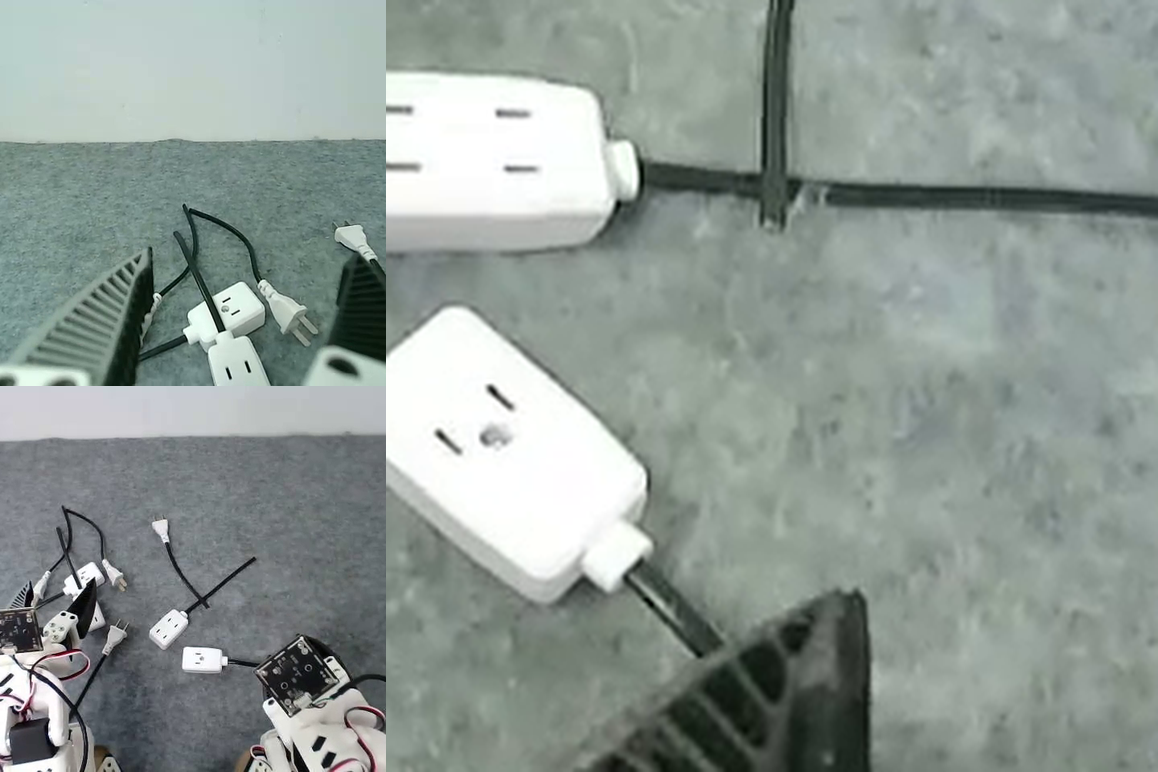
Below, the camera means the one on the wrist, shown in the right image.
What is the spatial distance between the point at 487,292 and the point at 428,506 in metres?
0.050

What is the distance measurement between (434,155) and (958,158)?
11.7 centimetres

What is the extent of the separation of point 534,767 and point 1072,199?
172 millimetres

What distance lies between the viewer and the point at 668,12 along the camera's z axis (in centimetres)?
34.3

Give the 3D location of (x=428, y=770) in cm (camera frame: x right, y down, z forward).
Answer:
(-5.7, 6.5, 26.9)

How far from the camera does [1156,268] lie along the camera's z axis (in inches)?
13.64

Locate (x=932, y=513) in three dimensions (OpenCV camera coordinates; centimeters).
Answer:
(3.3, 2.6, 30.9)

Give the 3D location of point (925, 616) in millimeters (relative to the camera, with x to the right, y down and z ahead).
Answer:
(30, 46, 300)

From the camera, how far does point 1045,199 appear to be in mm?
345

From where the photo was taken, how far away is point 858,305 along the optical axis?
0.324 meters

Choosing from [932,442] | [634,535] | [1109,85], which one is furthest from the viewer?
[1109,85]

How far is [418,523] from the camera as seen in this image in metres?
0.285

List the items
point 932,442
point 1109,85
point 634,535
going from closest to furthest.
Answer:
point 634,535 < point 932,442 < point 1109,85

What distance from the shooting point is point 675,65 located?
1.107 ft

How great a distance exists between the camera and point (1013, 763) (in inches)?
11.49

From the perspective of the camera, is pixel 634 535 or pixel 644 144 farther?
pixel 644 144

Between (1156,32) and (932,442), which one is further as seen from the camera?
(1156,32)

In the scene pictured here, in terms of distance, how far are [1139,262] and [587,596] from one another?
0.150 meters

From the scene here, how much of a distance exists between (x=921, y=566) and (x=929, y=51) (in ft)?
0.418

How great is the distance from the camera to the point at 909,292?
32.8 centimetres

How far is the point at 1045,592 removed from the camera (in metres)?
0.307

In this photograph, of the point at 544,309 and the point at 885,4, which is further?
the point at 885,4
